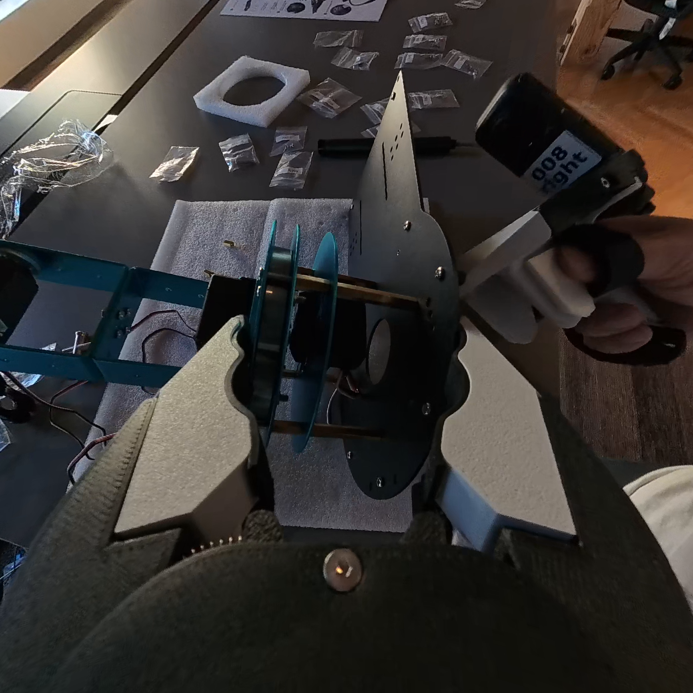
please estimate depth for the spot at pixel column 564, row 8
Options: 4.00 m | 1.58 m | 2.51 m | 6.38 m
2.51 m

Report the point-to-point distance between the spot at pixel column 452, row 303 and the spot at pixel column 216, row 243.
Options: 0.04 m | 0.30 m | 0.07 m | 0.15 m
0.30 m

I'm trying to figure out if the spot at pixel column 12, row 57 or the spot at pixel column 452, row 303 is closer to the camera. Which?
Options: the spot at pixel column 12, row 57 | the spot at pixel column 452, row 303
the spot at pixel column 452, row 303

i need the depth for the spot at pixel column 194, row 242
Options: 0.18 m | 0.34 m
0.34 m

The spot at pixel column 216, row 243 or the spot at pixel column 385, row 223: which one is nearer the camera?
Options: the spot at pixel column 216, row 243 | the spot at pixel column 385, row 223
the spot at pixel column 385, row 223

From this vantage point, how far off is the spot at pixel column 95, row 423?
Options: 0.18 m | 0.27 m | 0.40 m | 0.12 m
0.27 m

